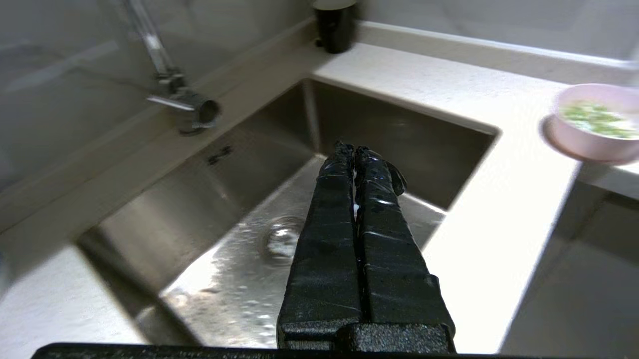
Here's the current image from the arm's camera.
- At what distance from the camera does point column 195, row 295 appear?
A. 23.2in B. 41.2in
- A.
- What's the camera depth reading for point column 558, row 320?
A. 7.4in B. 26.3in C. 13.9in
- B.
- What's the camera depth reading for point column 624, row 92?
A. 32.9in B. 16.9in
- B.
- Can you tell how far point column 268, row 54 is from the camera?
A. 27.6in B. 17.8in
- A.
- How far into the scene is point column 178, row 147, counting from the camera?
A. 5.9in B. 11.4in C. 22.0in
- C.
